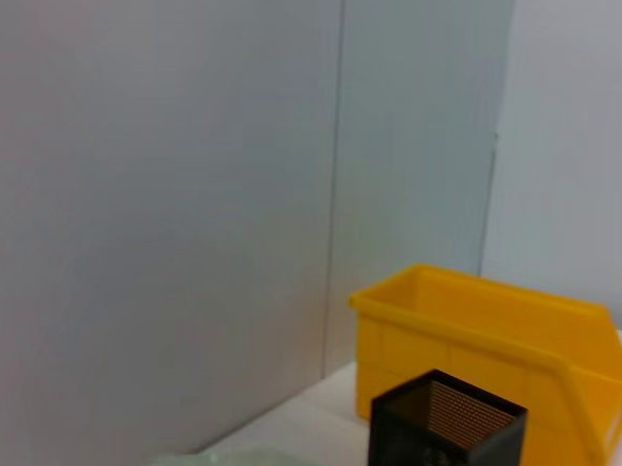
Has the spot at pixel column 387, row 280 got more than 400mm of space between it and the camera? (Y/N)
Y.
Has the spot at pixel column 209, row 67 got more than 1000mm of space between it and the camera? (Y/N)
N.
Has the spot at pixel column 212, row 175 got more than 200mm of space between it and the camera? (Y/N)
Y.
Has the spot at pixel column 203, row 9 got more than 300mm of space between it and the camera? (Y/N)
Y.
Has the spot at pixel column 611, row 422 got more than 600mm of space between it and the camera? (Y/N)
N.
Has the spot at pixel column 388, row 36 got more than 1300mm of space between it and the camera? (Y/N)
N.
